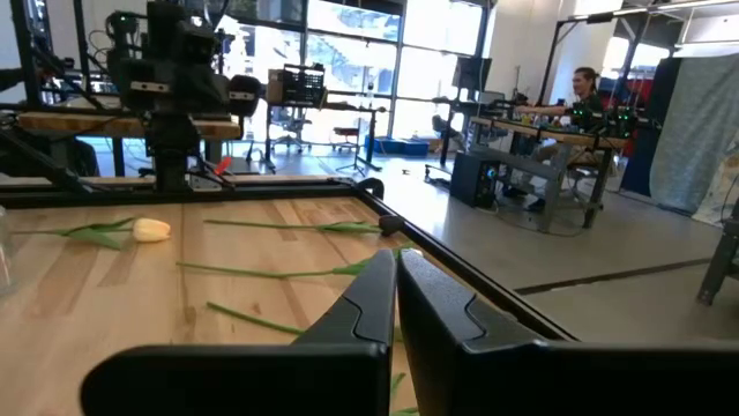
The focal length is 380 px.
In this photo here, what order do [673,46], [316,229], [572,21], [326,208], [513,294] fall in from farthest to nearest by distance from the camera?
[673,46]
[572,21]
[326,208]
[316,229]
[513,294]

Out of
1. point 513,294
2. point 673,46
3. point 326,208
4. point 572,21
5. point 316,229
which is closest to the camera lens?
point 513,294

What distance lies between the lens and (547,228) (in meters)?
3.120

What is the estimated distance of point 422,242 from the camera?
23.94 inches

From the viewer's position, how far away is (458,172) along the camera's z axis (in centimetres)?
373.0

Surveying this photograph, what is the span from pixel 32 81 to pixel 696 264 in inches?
161.83

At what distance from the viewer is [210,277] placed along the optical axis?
45.4 cm

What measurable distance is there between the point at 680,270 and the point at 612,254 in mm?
424

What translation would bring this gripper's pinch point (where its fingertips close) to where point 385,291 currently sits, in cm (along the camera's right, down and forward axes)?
(-0.7, -0.1, -3.3)

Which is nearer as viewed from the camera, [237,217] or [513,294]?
[513,294]

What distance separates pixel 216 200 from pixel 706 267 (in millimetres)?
3489

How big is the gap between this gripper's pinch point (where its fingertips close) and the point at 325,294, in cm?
35.4

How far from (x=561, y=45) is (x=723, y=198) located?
2168mm

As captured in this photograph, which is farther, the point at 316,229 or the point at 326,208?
the point at 326,208

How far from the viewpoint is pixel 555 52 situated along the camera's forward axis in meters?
3.849

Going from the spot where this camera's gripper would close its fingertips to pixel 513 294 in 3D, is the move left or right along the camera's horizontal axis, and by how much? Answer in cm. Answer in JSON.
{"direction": "right", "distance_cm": 17.1}

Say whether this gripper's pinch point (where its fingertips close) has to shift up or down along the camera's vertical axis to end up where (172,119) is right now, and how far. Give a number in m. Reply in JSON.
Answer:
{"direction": "up", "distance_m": 0.161}

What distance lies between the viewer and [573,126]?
3.174 meters

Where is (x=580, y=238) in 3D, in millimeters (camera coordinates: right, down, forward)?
(1756, 283, 3073)

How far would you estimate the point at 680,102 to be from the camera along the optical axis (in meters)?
3.980

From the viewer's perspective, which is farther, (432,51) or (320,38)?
(432,51)

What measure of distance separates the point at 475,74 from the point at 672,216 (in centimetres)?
256.3

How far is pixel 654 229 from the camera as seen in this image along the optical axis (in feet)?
11.302

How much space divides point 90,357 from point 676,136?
5240 mm

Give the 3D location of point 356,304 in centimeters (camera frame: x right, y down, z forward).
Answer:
(-0.2, 1.9, 7.1)

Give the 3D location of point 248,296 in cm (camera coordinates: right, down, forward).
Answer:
(-13.4, 10.5, 42.6)

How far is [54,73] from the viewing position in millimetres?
1564
